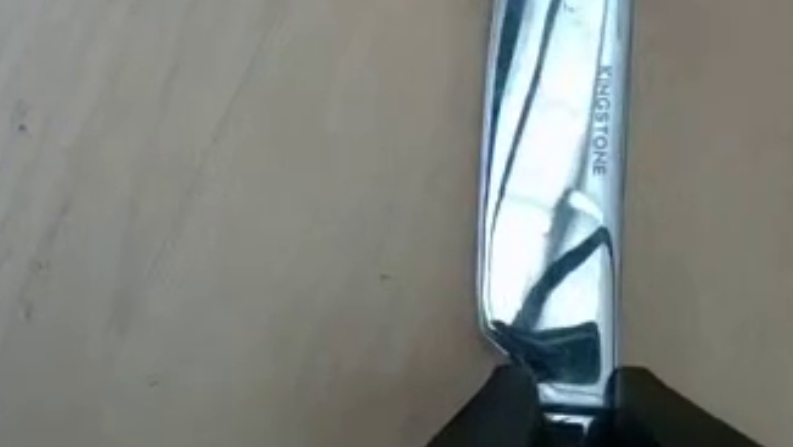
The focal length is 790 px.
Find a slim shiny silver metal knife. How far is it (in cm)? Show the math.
Position in the image: (550, 203)
Edge pixels: (479, 256), (618, 261)
Apparent size = √((618 − 479)² + (261 − 256)²) = 139 px
True size ≈ 1.9 cm
Depth = focal length × true size ÷ apparent size = 790 × 1.9 ÷ 139 = 10.8 cm
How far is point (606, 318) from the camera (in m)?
0.104
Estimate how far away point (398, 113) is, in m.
0.118
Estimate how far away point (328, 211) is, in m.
0.115
